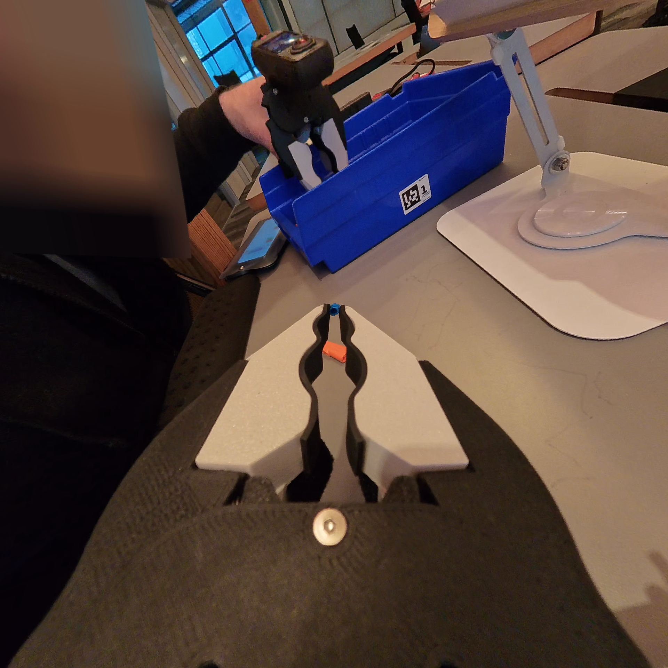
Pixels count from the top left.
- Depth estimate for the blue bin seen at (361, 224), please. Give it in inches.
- Approx. 13.1 inches
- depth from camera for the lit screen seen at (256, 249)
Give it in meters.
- Approx. 0.477 meters
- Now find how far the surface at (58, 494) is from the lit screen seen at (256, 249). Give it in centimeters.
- Approx. 38.2 centimeters
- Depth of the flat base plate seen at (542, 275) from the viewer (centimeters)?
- Approx. 22.2 centimeters
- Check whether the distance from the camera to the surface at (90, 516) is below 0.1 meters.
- Nope
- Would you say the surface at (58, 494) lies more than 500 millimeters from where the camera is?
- Nope
